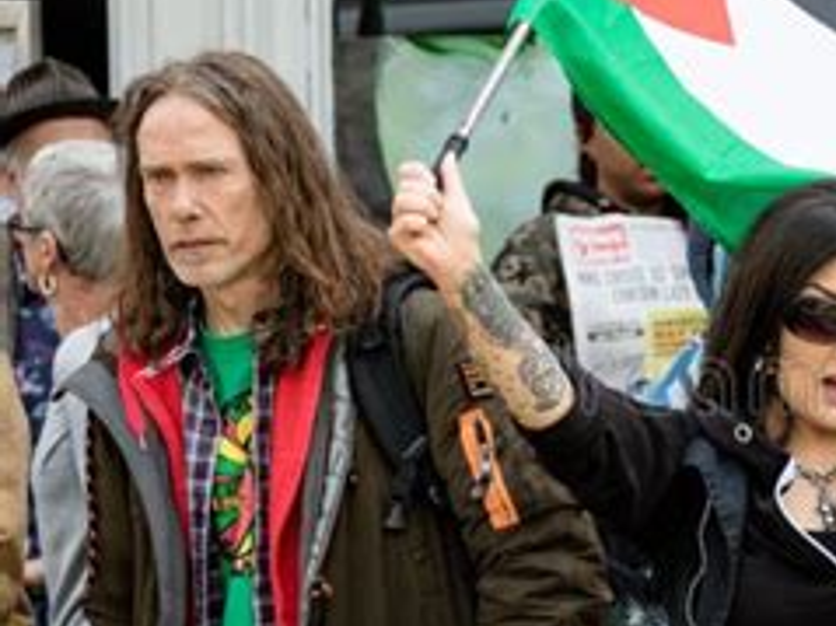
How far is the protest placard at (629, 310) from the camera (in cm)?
714.8
